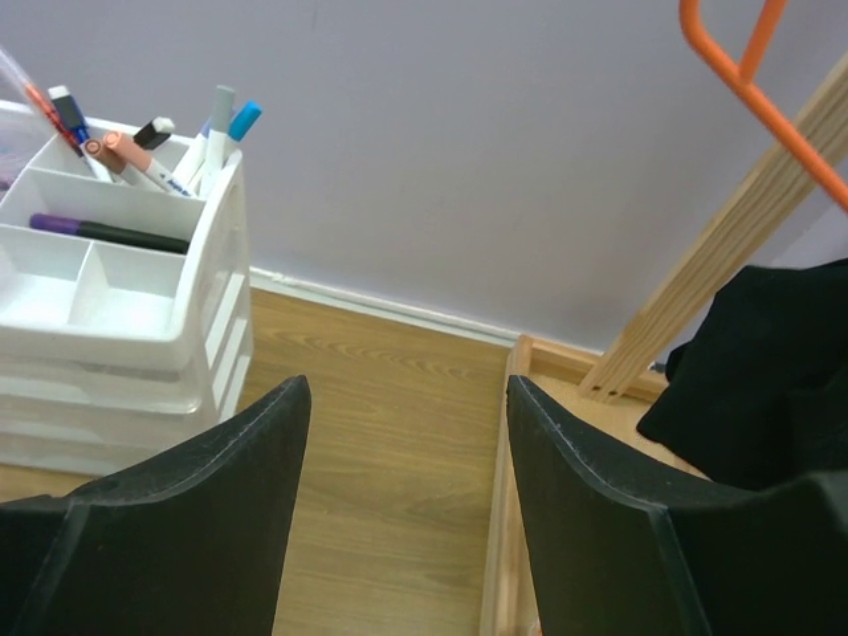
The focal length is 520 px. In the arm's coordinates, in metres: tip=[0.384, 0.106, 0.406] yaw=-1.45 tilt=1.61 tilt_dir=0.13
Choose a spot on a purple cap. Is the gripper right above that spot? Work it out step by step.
Purple cap: pixel (40, 221)
Going straight down, the gripper lands: below the picture
Error right in the picture ~ -0.245 m
Error up in the picture ~ 0.217 m
Picture right, in the arm's axes = (cos(yaw), sin(yaw)) = (cos(-1.45), sin(-1.45)) = (0.121, -0.993)
Picture up, in the arm's axes = (-sin(yaw), cos(yaw)) = (0.993, 0.121)
Move = error right * picture right + error up * picture up = -0.245 * (0.121, -0.993) + 0.217 * (0.993, 0.121) = (0.186, 0.270) m
Target = tip + move = (0.384, 0.106) + (0.186, 0.270) = (0.570, 0.376) m
Length of the move = sqrt(0.186**2 + 0.270**2) = 0.328 m
Lined up (within 0.02 m)? 0.328 >= 0.02, so no
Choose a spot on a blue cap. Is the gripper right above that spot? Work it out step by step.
Blue cap: pixel (240, 125)
Going straight down, the gripper lands: below the picture
Error right in the picture ~ -0.117 m
Error up in the picture ~ 0.284 m
Picture right, in the arm's axes = (cos(yaw), sin(yaw)) = (cos(-1.45), sin(-1.45)) = (0.121, -0.993)
Picture up, in the arm's axes = (-sin(yaw), cos(yaw)) = (0.993, 0.121)
Move = error right * picture right + error up * picture up = -0.117 * (0.121, -0.993) + 0.284 * (0.993, 0.121) = (0.268, 0.151) m
Target = tip + move = (0.384, 0.106) + (0.268, 0.151) = (0.652, 0.257) m
Length of the move = sqrt(0.268**2 + 0.151**2) = 0.308 m
Lined up (within 0.02 m)? 0.308 >= 0.02, so no
